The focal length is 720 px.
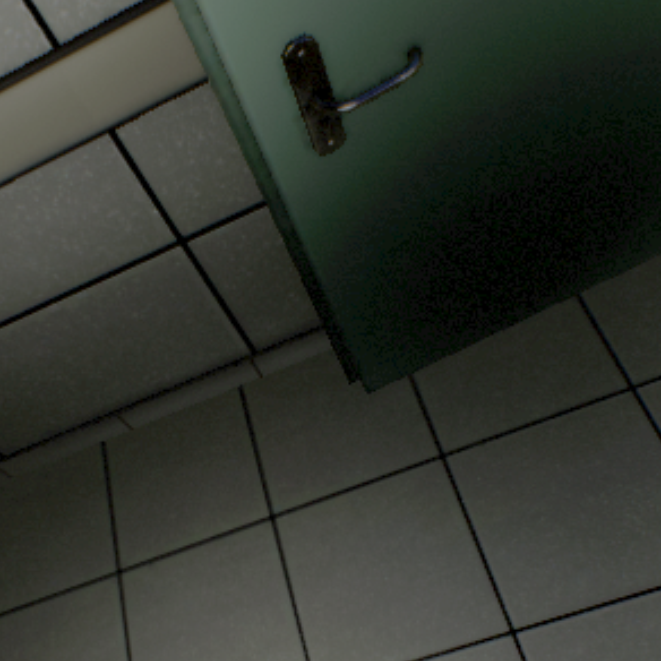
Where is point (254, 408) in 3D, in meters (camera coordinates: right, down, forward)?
(-0.24, 0.25, 2.24)

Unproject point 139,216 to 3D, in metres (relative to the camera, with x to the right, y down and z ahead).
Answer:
(-0.46, -0.26, 1.75)

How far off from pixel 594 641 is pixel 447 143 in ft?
3.71

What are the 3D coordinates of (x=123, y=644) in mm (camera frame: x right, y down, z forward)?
(-589, 888, 1881)

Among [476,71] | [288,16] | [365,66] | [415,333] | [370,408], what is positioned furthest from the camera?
[370,408]

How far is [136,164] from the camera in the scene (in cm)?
165

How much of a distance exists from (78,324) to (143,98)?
69 centimetres

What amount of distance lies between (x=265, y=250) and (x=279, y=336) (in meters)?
0.35

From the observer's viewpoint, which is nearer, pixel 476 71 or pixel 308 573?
pixel 476 71

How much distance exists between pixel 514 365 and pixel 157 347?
1010 mm

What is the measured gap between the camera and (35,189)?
63.8 inches

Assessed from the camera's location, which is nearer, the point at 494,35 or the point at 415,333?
the point at 494,35

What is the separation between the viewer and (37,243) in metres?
1.72

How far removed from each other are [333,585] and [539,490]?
0.58 metres

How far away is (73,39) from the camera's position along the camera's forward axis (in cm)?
140

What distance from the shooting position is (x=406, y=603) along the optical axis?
5.79 ft

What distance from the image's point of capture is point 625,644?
5.23 feet

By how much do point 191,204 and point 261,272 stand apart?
0.30 m

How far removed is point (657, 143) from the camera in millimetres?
1817

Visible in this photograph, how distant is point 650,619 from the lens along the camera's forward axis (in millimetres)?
1615

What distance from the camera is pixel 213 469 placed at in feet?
7.03

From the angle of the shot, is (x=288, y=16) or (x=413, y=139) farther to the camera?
(x=413, y=139)

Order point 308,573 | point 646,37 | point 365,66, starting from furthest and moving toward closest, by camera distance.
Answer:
point 308,573, point 646,37, point 365,66
